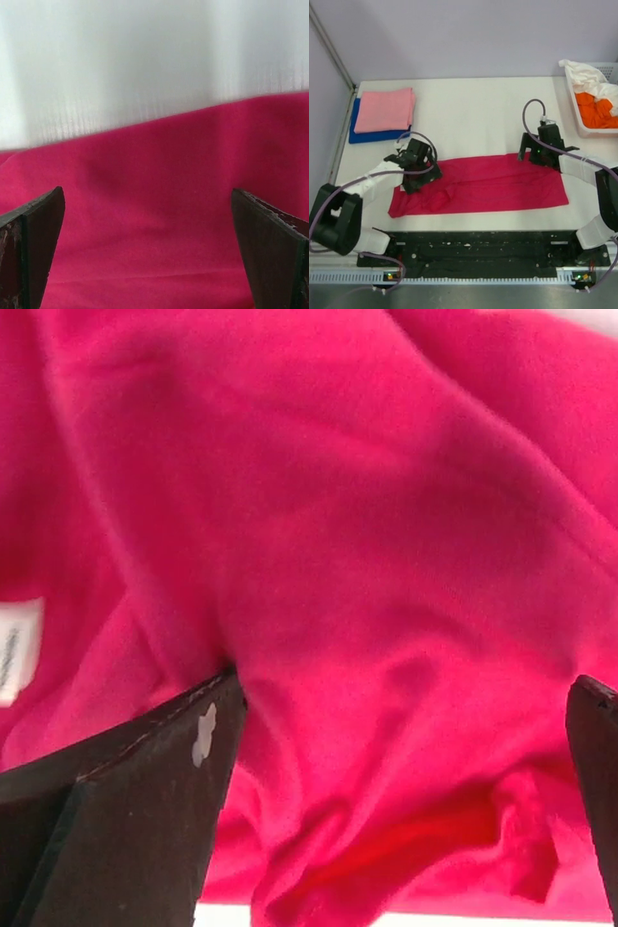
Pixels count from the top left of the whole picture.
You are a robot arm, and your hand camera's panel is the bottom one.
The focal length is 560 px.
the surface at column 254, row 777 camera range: 162 mm
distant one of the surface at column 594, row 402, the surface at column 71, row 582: The surface at column 71, row 582
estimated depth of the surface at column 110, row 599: 141 mm
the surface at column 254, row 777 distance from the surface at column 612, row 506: 120 mm
